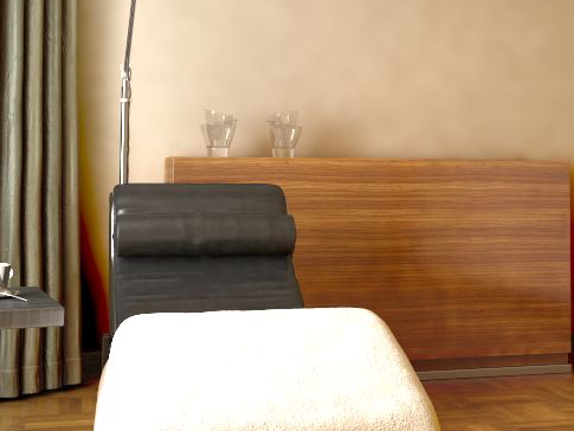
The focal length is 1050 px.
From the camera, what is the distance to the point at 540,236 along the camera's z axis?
4.37 metres

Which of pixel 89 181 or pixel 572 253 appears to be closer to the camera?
pixel 89 181

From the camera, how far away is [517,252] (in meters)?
4.36

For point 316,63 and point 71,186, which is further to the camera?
point 316,63

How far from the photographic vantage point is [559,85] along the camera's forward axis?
4.84 metres

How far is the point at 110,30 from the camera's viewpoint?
14.5ft

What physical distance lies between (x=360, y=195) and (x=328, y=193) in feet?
0.43

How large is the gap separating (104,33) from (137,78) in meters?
0.23

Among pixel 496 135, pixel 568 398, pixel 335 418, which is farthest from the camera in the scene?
pixel 496 135

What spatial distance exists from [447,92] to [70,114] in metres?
1.69

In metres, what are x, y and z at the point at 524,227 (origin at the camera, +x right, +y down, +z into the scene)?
(1.00, 0.05, 4.36)

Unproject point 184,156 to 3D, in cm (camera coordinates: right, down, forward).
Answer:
(-39, -23, 407)

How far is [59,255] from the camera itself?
13.5ft

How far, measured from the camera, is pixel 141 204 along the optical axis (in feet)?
11.4

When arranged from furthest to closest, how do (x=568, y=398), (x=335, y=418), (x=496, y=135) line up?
(x=496, y=135) → (x=568, y=398) → (x=335, y=418)

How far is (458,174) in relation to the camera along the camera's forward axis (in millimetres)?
4294

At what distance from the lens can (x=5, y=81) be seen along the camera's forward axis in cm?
395

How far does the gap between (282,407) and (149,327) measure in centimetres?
41

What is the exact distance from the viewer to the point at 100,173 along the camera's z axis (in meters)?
4.45

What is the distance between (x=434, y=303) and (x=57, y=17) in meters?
1.89

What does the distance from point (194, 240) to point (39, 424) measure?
2.84ft

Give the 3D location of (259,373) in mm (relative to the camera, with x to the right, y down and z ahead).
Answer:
(-53, 319, 2193)
